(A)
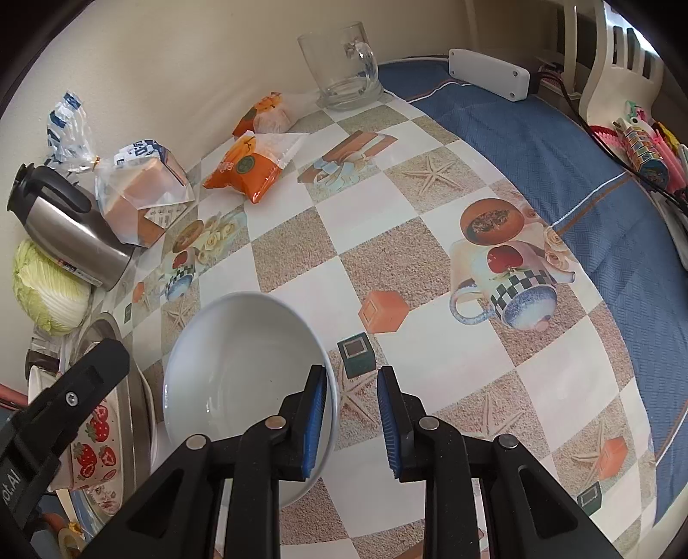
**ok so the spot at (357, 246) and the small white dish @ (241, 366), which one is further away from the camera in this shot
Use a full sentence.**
Given the spot at (357, 246) and the small white dish @ (241, 366), the farther one from the lens is the spot at (357, 246).

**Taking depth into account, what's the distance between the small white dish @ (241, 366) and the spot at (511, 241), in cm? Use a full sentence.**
The segment joining the small white dish @ (241, 366) and the spot at (511, 241) has a length of 19.8 cm.

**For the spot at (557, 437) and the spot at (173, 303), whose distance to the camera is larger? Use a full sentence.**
Of the spot at (557, 437) and the spot at (173, 303), the camera is farther from the spot at (173, 303).

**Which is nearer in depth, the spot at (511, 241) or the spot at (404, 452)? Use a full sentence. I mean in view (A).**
Looking at the spot at (511, 241) and the spot at (404, 452), what sits nearer the lens is the spot at (404, 452).

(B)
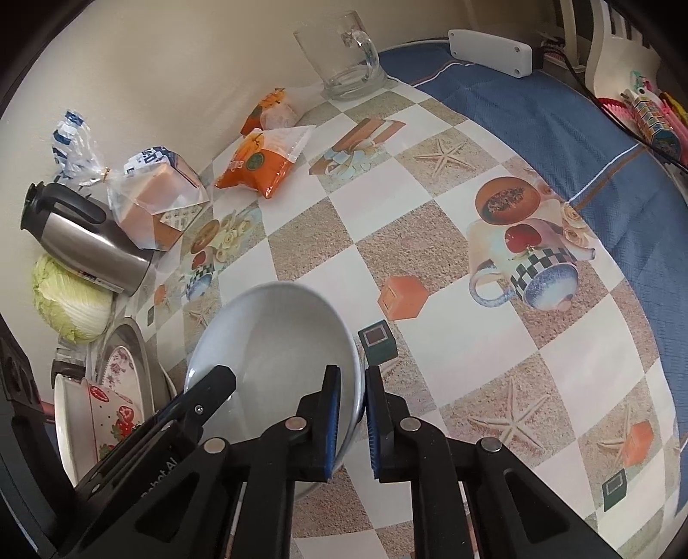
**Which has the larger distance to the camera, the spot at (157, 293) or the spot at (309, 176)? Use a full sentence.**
When the spot at (157, 293) and the spot at (309, 176) are compared by camera distance, the farther is the spot at (157, 293).

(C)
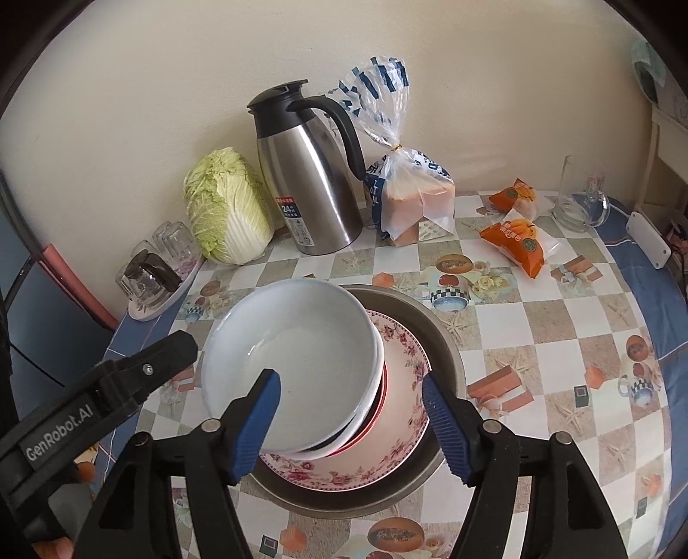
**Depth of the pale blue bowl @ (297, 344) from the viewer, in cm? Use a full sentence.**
The distance from the camera to the pale blue bowl @ (297, 344) is 17.6 cm.

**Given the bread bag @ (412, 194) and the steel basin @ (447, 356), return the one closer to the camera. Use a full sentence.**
When the bread bag @ (412, 194) and the steel basin @ (447, 356) are compared by distance to the camera, the closer is the steel basin.

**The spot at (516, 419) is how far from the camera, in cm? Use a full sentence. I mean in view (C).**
The depth of the spot at (516, 419) is 20.7 cm.

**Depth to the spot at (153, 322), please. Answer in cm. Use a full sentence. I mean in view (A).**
In camera coordinates, the spot at (153, 322) has a depth of 23.1 cm.

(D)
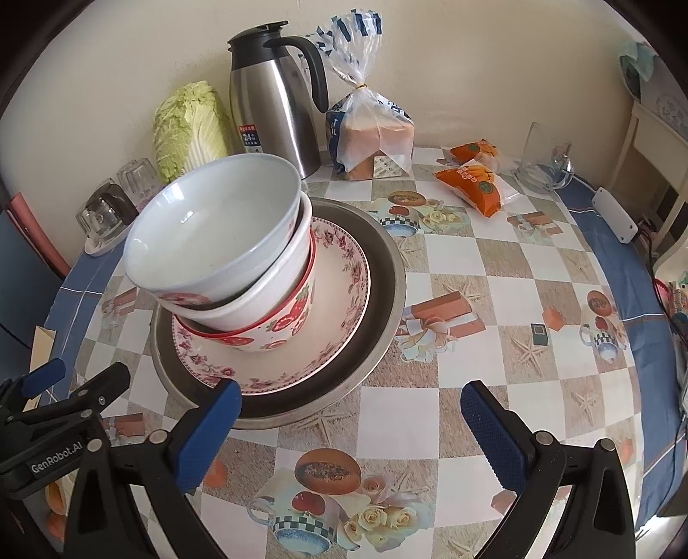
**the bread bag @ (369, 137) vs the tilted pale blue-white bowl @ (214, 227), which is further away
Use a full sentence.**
Of the pair the bread bag @ (369, 137) and the tilted pale blue-white bowl @ (214, 227), the one farther out is the bread bag.

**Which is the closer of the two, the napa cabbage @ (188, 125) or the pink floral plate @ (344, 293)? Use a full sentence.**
The napa cabbage @ (188, 125) and the pink floral plate @ (344, 293) differ in depth, and the closer of them is the pink floral plate.

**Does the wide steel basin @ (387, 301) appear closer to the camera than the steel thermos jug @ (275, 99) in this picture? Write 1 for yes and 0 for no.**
1

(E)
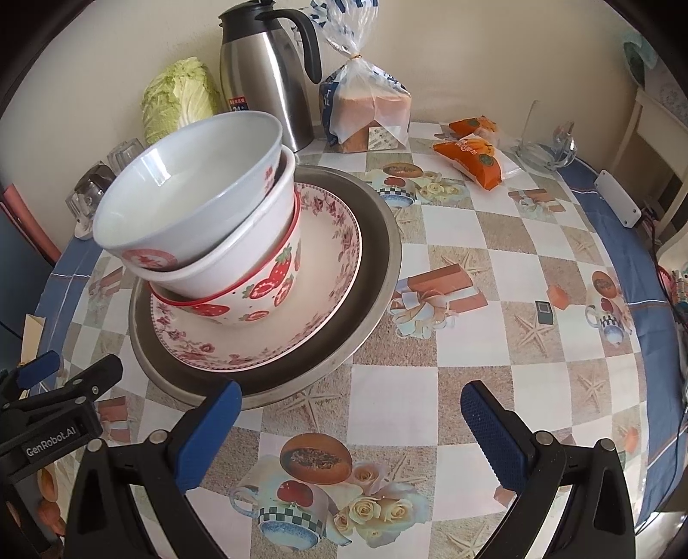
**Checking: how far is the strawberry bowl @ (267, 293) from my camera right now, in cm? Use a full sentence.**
The camera is separated from the strawberry bowl @ (267, 293) by 14.5 cm.

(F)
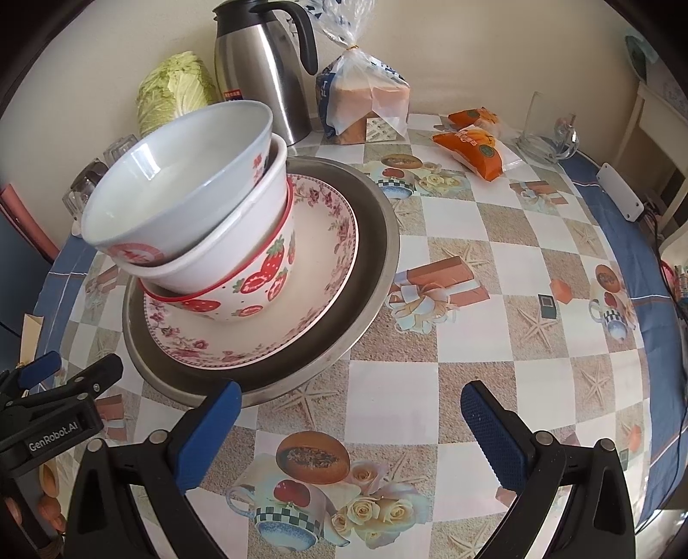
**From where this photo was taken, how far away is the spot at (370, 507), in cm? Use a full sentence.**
The image puts the spot at (370, 507) at a depth of 14.1 cm.

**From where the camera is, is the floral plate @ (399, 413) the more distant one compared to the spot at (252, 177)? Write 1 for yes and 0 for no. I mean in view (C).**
0

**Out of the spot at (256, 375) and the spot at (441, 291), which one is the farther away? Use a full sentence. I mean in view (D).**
Comparing how far the spot at (256, 375) and the spot at (441, 291) are from the camera, the farther is the spot at (441, 291).

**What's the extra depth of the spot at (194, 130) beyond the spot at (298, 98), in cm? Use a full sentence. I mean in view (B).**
The spot at (194, 130) is farther from the camera than the spot at (298, 98) by 4.4 cm.

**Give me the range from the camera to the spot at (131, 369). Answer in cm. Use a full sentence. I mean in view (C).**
Along the camera's viewing axis, the spot at (131, 369) is 8.0 cm out.

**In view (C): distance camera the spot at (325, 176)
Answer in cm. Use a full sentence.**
The spot at (325, 176) appears at a camera distance of 34.1 cm.

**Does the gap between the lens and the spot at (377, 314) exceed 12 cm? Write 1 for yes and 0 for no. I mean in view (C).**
1

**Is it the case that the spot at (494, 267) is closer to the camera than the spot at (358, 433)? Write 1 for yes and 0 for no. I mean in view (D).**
0

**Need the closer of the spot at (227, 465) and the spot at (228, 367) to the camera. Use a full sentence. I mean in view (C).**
Of the spot at (227, 465) and the spot at (228, 367), the camera is closer to the spot at (227, 465).

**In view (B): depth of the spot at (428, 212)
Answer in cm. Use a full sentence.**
The scene depth at the spot at (428, 212) is 17.0 cm.

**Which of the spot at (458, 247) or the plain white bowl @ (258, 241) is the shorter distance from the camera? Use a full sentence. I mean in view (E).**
Comparing the spot at (458, 247) with the plain white bowl @ (258, 241), the nearer to the camera is the plain white bowl @ (258, 241).

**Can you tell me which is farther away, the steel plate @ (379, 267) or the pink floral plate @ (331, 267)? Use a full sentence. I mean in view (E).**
Between the steel plate @ (379, 267) and the pink floral plate @ (331, 267), the object deeper in the scene is the pink floral plate.

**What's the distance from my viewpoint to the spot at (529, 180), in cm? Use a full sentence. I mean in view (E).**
The distance between the camera and the spot at (529, 180) comes out to 30.3 cm.

